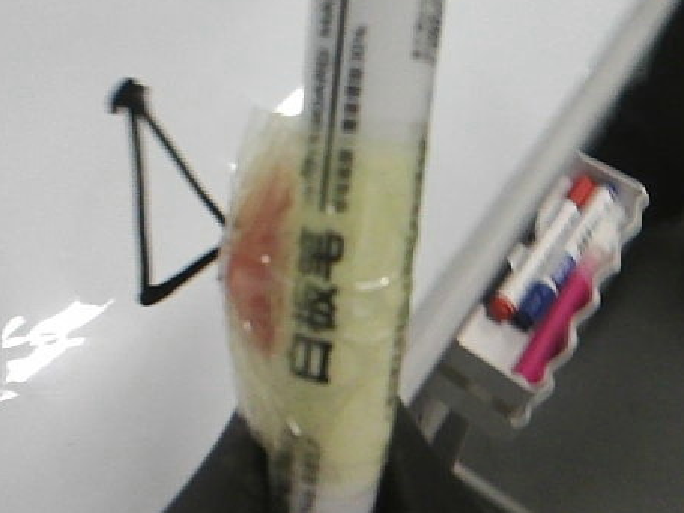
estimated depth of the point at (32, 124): 19cm
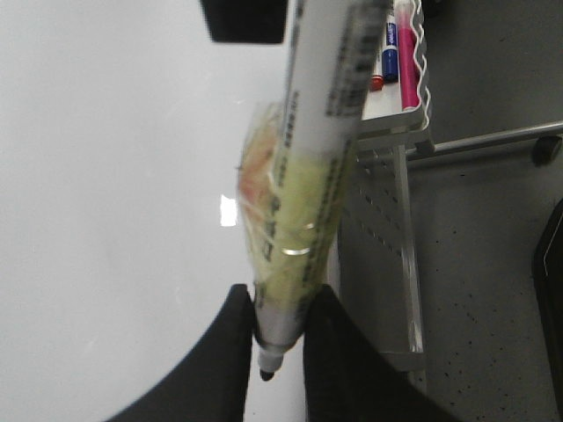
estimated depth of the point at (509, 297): 95cm
